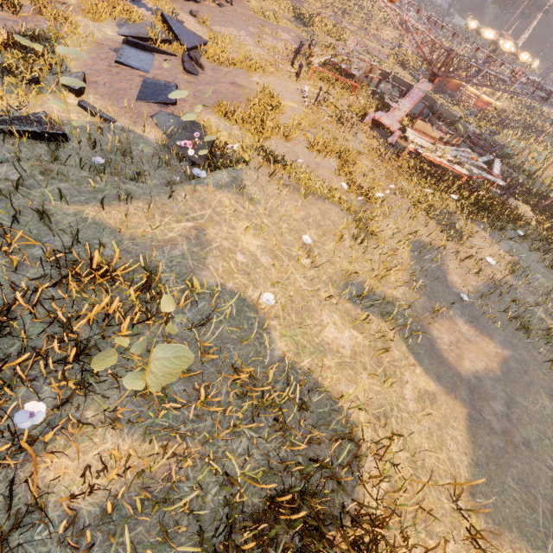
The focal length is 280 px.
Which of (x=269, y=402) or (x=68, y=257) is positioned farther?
(x=68, y=257)

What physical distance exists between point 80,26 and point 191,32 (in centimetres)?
455

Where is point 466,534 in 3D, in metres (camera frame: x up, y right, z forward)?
(-3.26, 2.40, 3.49)

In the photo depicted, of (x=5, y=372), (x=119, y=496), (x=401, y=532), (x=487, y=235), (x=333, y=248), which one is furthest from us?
(x=487, y=235)

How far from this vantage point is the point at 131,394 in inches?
118

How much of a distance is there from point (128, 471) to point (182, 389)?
857 mm

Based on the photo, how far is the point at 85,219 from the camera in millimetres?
3967

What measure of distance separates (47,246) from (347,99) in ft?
47.0

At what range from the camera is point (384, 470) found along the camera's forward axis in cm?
352

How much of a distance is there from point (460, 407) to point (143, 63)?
13.0m

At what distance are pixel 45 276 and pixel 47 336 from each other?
2.55ft

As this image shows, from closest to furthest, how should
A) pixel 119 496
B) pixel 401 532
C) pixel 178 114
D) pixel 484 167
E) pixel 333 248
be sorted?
pixel 119 496 < pixel 401 532 < pixel 333 248 < pixel 178 114 < pixel 484 167

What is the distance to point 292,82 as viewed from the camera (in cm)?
1264

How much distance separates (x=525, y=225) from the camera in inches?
437

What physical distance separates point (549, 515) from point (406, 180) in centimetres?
1017

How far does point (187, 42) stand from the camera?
11.1m

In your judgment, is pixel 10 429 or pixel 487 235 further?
pixel 487 235

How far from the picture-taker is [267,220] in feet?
18.3

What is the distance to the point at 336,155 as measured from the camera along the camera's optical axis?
32.6 feet

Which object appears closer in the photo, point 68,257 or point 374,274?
point 68,257

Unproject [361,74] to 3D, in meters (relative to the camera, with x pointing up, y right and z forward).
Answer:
(10.52, 4.44, 14.41)

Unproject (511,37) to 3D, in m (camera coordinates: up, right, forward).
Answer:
(22.05, 21.65, 25.52)

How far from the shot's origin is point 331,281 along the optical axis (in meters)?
5.41
